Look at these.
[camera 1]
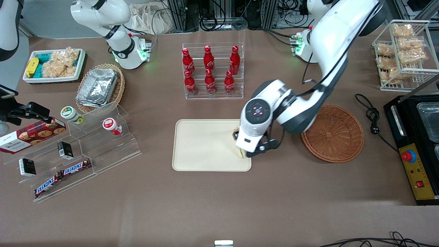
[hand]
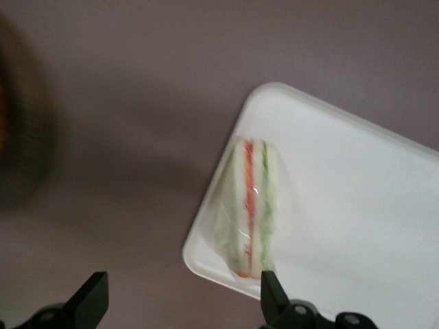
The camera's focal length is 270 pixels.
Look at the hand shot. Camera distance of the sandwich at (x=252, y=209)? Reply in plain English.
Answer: 31.5 cm, roughly.
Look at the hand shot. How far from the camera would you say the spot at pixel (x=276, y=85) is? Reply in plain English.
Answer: About 29.6 cm from the camera.
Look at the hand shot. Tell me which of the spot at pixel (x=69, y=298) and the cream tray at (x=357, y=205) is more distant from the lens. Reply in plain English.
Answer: It would be the spot at pixel (x=69, y=298).
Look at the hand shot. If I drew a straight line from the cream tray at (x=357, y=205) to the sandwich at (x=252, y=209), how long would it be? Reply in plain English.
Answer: 13.2 cm or so.
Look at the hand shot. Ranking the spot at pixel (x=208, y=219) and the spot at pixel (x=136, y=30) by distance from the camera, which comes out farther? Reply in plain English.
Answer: the spot at pixel (x=208, y=219)
